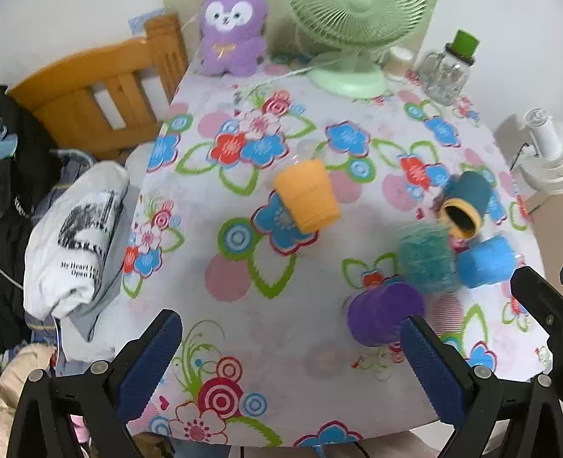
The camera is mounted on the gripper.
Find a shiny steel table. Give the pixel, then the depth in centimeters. The camera can't see the shiny steel table from here.
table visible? yes
